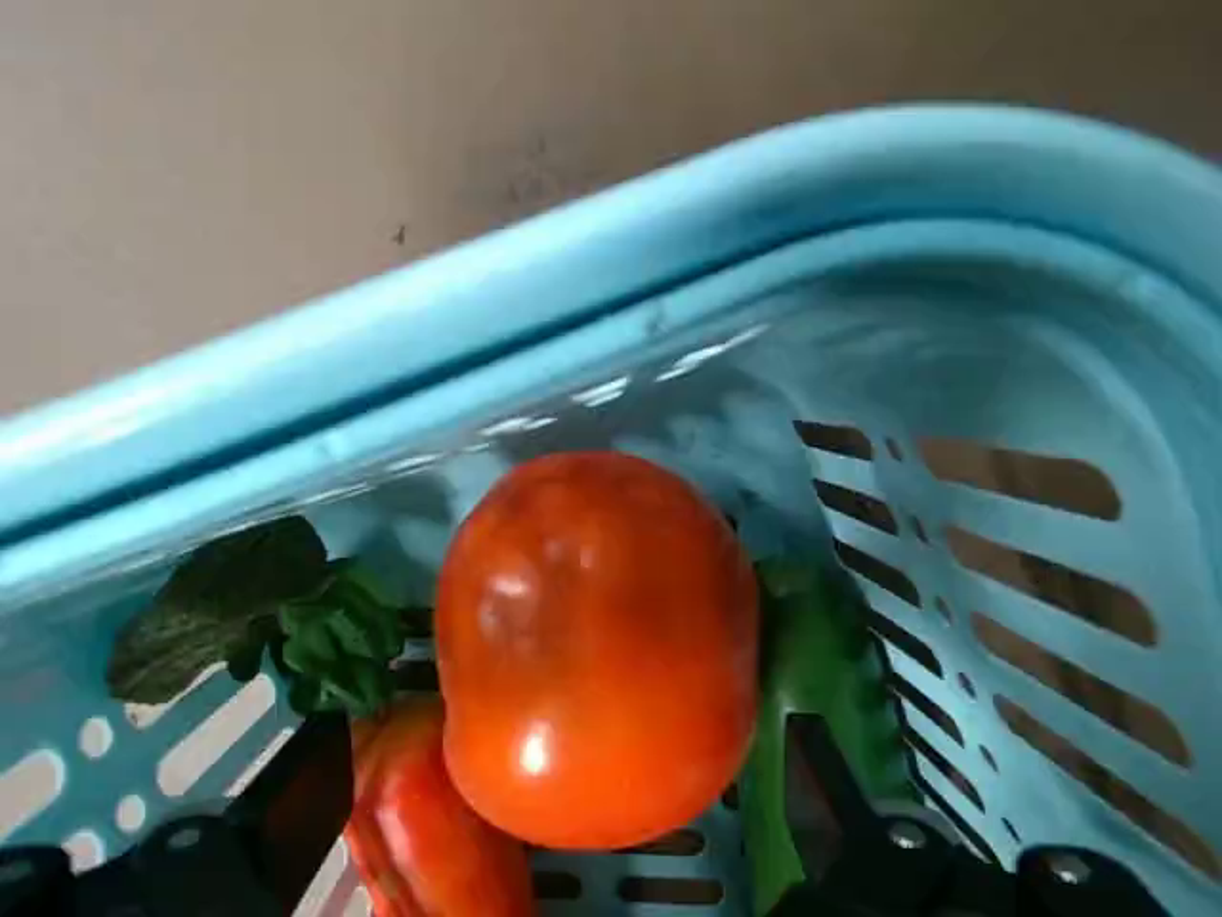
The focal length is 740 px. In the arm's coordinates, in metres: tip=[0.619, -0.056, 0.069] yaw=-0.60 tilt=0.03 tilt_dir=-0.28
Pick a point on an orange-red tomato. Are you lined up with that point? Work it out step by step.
Orange-red tomato: pixel (594, 639)
Going straight down, the gripper lands at: (573, 720)
Gap right in the image ≈ 0.004 m
Gap up in the image ≈ 0.024 m
Image right, in the arm's axes = (cos(yaw), sin(yaw)) = (cos(-0.60), sin(-0.60)) = (0.825, -0.565)
Image up, in the arm's axes = (-sin(yaw), cos(yaw)) = (0.565, 0.825)
Move = gap right × image right + gap up × image up = 0.004 × (0.825, -0.565) + 0.024 × (0.565, 0.825) = (0.017, 0.018) m
New position = tip + move = (0.619, -0.056) + (0.017, 0.018) = (0.636, -0.038) m
Distance to move = √(0.017² + 0.018²) = 0.025 m
Lined up (within 0.02 m)? 0.025 ≥ 0.02, so no
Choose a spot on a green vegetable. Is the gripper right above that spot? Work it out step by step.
Green vegetable: pixel (812, 669)
Going straight down, the gripper lands at: (573, 720)
Gap right in the image ≈ 0.059 m
Gap up in the image ≈ -0.001 m
Image right, in the arm's axes = (cos(yaw), sin(yaw)) = (cos(-0.60), sin(-0.60)) = (0.825, -0.565)
Image up, in the arm's axes = (-sin(yaw), cos(yaw)) = (0.565, 0.825)
Move = gap right × image right + gap up × image up = 0.059 × (0.825, -0.565) + (-0.001) × (0.565, 0.825) = (0.048, -0.034) m
New position = tip + move = (0.619, -0.056) + (0.048, -0.034) = (0.667, -0.090) m
Distance to move = √(0.048² + (-0.034)²) = 0.059 m
Lined up (within 0.02 m)? 0.059 ≥ 0.02, so no
